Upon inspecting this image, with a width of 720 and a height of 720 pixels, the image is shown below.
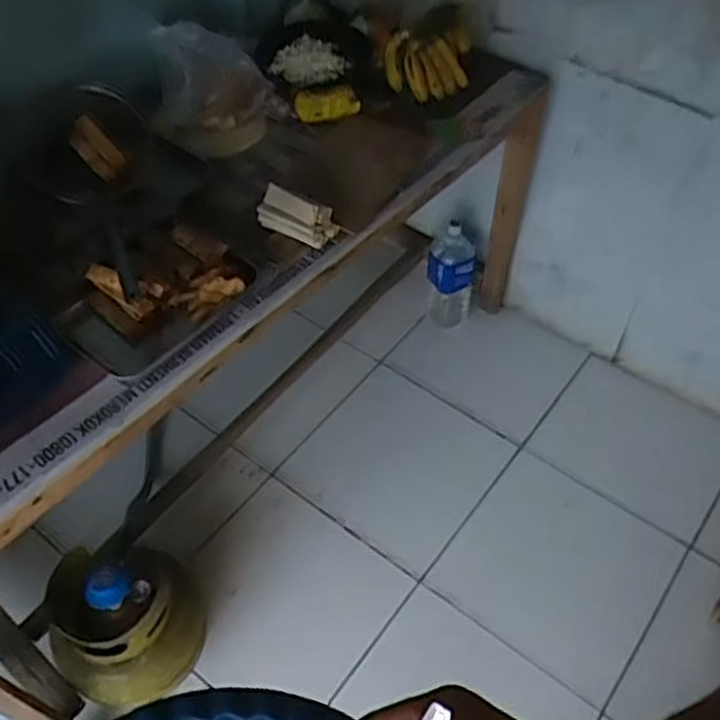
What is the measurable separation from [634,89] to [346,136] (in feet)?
1.66

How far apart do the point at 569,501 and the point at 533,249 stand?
574 millimetres

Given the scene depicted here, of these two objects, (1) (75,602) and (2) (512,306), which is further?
(2) (512,306)

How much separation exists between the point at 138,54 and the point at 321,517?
94.1cm

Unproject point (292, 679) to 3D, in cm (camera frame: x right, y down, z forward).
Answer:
(-12.5, 58.7, 137.2)

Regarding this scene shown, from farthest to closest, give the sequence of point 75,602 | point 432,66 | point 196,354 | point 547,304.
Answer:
point 547,304 > point 432,66 > point 75,602 > point 196,354

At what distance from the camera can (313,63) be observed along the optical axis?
1400mm

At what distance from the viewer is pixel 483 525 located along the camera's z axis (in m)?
1.52

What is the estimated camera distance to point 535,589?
151.4 cm

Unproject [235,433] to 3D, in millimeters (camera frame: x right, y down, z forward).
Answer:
(-276, 163, 1658)

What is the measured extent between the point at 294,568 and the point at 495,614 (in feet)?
1.35

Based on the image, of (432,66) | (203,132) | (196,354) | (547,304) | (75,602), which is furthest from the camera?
(547,304)

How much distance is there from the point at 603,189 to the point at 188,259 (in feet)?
2.67

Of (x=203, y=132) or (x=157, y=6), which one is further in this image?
(x=157, y=6)

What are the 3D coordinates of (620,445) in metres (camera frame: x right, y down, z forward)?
(0.557, 0.184, 1.592)

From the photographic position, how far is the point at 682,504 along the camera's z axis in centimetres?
154.4

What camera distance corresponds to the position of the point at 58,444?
918 millimetres

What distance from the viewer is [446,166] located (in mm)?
1233

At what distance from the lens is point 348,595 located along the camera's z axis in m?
1.46

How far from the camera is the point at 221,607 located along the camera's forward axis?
1397 mm

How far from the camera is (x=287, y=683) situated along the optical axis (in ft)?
4.47

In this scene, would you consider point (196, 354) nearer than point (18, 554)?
Yes

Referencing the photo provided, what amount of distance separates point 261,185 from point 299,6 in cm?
50.8
